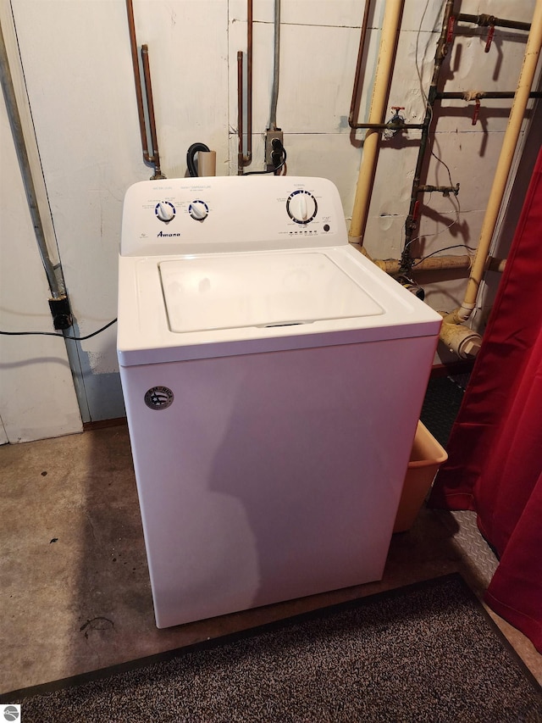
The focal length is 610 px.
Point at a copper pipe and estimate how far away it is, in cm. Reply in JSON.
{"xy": [150, 108], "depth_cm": 178.2}
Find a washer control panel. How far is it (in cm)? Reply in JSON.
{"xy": [230, 215], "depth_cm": 169.4}
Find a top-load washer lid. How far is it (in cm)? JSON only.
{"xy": [259, 291], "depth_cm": 147.4}
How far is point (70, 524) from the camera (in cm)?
193.7
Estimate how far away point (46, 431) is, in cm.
224.0
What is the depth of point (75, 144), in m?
1.794
